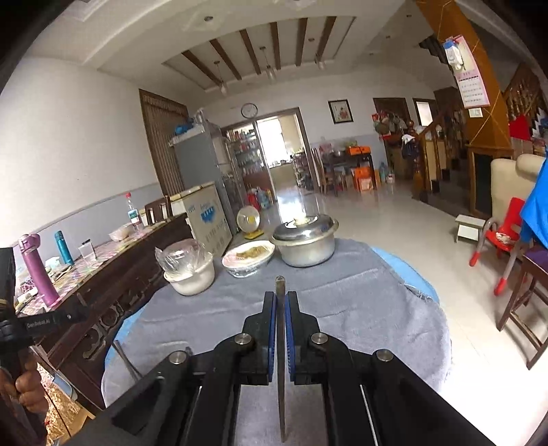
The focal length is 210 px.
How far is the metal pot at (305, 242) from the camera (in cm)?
62.6
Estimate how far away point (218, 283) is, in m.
0.670
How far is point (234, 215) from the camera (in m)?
3.174
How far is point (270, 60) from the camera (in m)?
2.683
